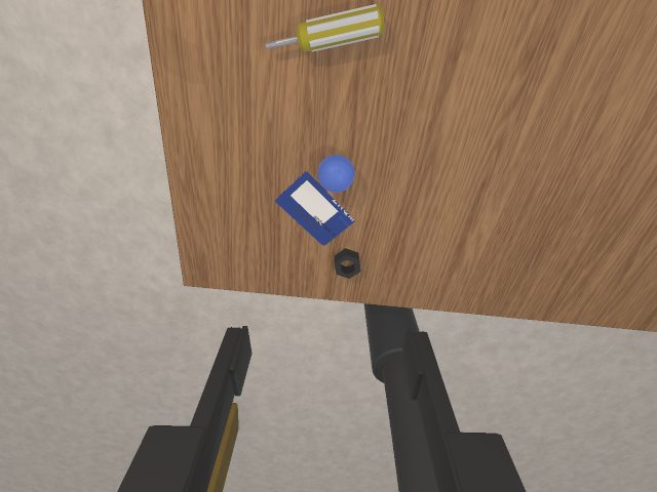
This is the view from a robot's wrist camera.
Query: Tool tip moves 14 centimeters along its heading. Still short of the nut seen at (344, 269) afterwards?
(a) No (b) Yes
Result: b
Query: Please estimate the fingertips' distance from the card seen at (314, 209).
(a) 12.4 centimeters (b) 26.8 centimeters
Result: b
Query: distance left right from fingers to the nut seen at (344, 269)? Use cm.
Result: right by 1.8 centimeters
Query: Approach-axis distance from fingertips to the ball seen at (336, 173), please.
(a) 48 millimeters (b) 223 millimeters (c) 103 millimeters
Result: b
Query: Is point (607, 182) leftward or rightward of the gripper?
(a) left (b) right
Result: b
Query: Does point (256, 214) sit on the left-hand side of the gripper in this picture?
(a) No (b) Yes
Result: b
